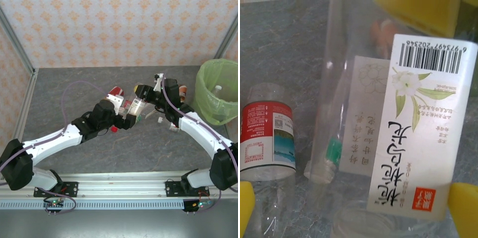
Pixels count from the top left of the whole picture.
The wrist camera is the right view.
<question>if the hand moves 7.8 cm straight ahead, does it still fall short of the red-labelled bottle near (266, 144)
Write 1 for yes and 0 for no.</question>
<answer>1</answer>
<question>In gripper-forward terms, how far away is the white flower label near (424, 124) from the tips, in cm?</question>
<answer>Something like 0.7 cm.</answer>
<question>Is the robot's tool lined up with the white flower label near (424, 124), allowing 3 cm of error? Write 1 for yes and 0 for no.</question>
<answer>0</answer>
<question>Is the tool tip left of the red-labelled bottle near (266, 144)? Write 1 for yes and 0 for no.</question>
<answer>0</answer>
